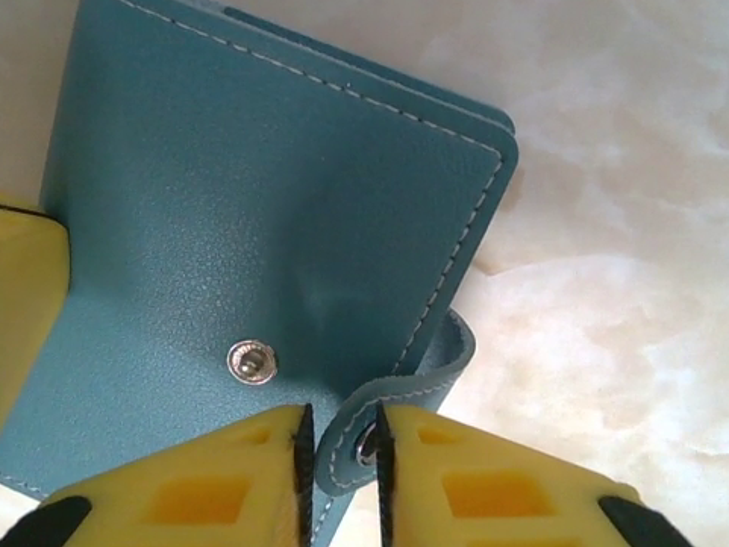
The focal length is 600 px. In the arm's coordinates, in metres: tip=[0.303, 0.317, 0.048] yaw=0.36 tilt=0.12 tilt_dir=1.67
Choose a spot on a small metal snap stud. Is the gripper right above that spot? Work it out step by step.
Small metal snap stud: pixel (253, 364)
Spot straight below the gripper: (346, 433)
Offset right in the image ~ -0.015 m
Offset up in the image ~ 0.005 m
Image right, in the arm's axes = (cos(yaw), sin(yaw)) = (cos(0.36), sin(0.36)) = (0.936, 0.352)
Image up, in the arm's axes = (-sin(yaw), cos(yaw)) = (-0.352, 0.936)
Move = offset right * image right + offset up * image up = -0.015 * (0.936, 0.352) + 0.005 * (-0.352, 0.936) = (-0.016, -0.001) m
Goal = tip + move = (0.303, 0.317) + (-0.016, -0.001) = (0.287, 0.316) m
Distance to move = sqrt((-0.016)**2 + (-0.001)**2) = 0.016 m
Lined up (within 0.02 m)? 0.016 < 0.02, so yes
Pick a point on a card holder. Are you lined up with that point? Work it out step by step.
Card holder: pixel (256, 185)
Spot straight below the gripper: (346, 433)
Offset right in the image ~ -0.013 m
Offset up in the image ~ 0.036 m
Image right, in the arm's axes = (cos(yaw), sin(yaw)) = (cos(0.36), sin(0.36)) = (0.936, 0.352)
Image up, in the arm's axes = (-sin(yaw), cos(yaw)) = (-0.352, 0.936)
Move = offset right * image right + offset up * image up = -0.013 * (0.936, 0.352) + 0.036 * (-0.352, 0.936) = (-0.025, 0.029) m
Goal = tip + move = (0.303, 0.317) + (-0.025, 0.029) = (0.278, 0.346) m
Distance to move = sqrt((-0.025)**2 + 0.029**2) = 0.038 m
Lined up (within 0.02 m)? 0.038 >= 0.02, so no
